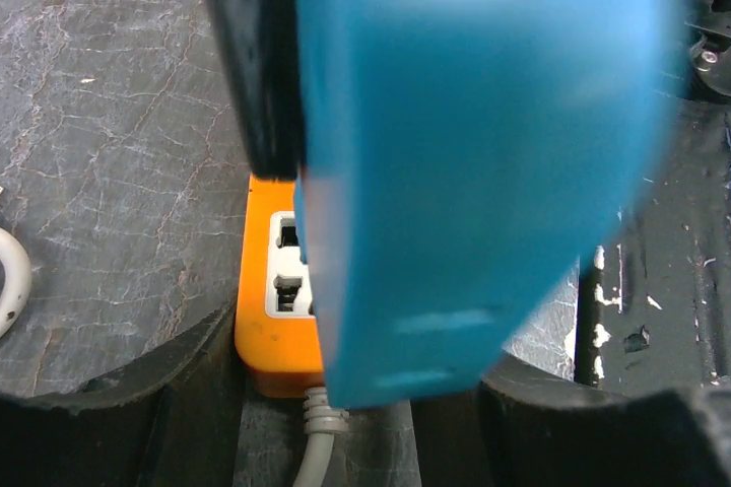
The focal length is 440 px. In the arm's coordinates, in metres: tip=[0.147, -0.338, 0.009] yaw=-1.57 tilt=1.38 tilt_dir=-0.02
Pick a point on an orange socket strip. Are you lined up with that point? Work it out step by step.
Orange socket strip: pixel (274, 340)
Spot straight below the gripper: (326, 307)
Error right in the picture ~ -0.015 m
Error up in the picture ~ -0.022 m
Picture right, in the arm's axes = (cos(yaw), sin(yaw)) = (cos(-1.57), sin(-1.57)) = (0.001, -1.000)
Picture up, in the arm's axes = (-sin(yaw), cos(yaw)) = (1.000, 0.001)
Move = error right * picture right + error up * picture up = -0.015 * (0.001, -1.000) + (-0.022) * (1.000, 0.001) = (-0.022, 0.015) m
Goal = tip + move = (0.147, -0.338) + (-0.022, 0.015) = (0.125, -0.323) m
Distance to move = sqrt((-0.022)**2 + 0.015**2) = 0.027 m
Lined up (within 0.02 m)? 0.027 >= 0.02, so no
